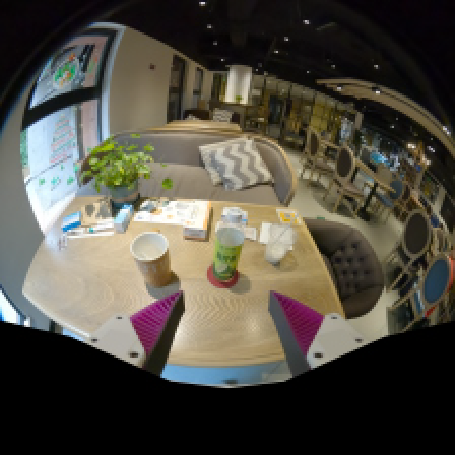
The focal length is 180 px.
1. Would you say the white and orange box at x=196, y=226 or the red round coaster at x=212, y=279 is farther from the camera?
The white and orange box
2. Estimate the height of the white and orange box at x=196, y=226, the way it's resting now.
~5.2 cm
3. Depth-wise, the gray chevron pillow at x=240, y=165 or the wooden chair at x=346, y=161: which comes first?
The gray chevron pillow
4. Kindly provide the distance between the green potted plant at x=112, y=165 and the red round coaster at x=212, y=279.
~53.5 cm
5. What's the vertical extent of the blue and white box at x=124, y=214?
~4.0 cm
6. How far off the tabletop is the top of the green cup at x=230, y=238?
~18.7 cm
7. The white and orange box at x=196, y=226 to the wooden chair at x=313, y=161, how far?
~276.0 cm
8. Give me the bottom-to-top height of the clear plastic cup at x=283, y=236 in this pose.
~11.7 cm
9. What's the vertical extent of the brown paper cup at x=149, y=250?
~13.0 cm
